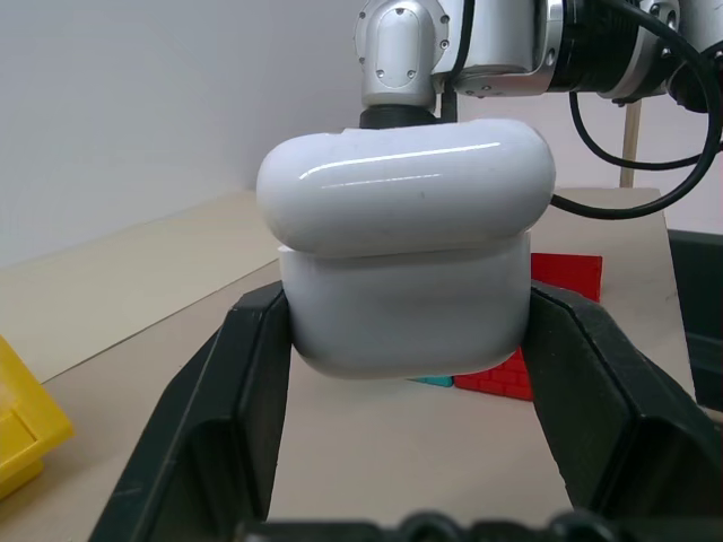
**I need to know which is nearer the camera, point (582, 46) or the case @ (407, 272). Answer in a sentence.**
Comparing how far point (582, 46) and the case @ (407, 272) are from the camera, the nearer is the case @ (407, 272).

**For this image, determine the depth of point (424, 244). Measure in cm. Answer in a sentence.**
The distance from the camera to point (424, 244) is 7.7 centimetres.

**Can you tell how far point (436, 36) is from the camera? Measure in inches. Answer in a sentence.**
Measured from the camera, point (436, 36) is 9.8 inches away.

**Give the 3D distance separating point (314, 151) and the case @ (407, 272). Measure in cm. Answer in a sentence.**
The distance from point (314, 151) to the case @ (407, 272) is 2.7 centimetres.

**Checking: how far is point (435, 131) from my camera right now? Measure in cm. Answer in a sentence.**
Point (435, 131) appears at a camera distance of 7.4 centimetres.

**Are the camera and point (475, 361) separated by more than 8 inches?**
no

